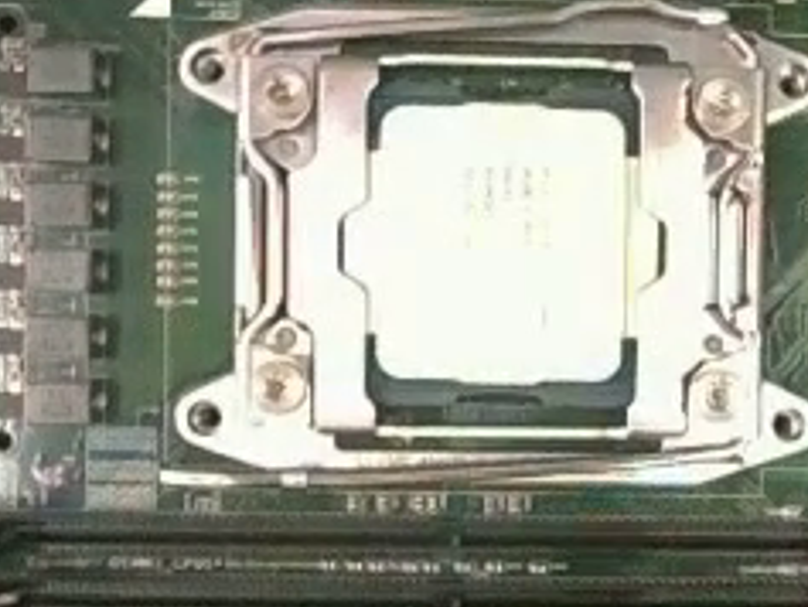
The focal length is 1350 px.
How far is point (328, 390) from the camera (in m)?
0.21
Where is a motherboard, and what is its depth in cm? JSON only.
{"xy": [264, 264], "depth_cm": 21.3}
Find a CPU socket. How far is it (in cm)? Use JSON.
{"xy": [499, 206], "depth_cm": 21.1}
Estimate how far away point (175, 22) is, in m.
0.21
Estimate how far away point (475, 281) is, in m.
0.21
